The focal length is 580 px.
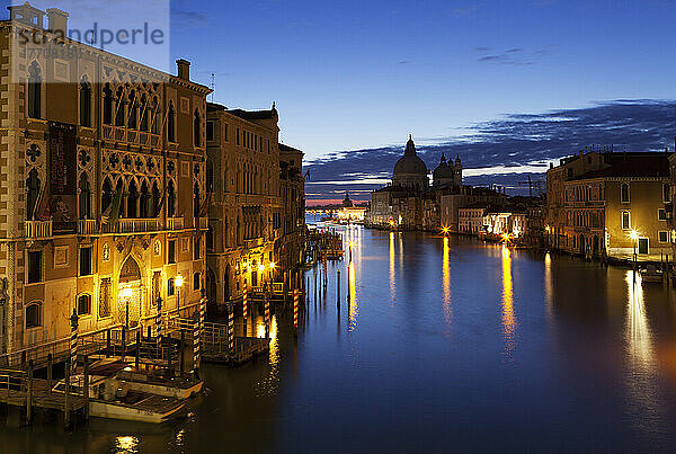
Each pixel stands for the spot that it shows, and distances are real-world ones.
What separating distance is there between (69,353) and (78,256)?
3436 millimetres

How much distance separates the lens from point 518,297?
3950 cm

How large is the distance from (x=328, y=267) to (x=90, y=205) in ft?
131

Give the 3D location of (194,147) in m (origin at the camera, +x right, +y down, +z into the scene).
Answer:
(-6.95, -3.87, 27.98)

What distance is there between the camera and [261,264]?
1473 inches

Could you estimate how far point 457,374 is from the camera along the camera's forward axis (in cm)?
2114

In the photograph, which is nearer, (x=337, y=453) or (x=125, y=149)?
(x=337, y=453)

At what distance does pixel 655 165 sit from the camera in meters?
63.4

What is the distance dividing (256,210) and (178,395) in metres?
20.0

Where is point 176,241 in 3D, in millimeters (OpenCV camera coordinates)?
(-7456, 675, 26688)

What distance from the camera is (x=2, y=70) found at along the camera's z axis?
1873 cm

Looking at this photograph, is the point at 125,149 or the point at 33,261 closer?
the point at 33,261

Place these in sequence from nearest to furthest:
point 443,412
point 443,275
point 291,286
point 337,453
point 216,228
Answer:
1. point 337,453
2. point 443,412
3. point 216,228
4. point 291,286
5. point 443,275

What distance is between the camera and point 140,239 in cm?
2427

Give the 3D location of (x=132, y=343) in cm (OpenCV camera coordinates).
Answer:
(-808, 456, 2273)

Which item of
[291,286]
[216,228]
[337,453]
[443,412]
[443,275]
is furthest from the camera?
[443,275]

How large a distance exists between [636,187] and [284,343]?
161 ft

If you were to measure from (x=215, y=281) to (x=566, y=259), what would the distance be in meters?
48.2

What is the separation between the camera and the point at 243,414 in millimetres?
16844

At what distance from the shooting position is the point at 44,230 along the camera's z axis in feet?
63.7

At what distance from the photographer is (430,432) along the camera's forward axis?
51.4 ft

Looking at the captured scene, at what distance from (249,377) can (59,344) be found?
6.73m

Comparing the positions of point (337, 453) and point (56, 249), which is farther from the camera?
point (56, 249)
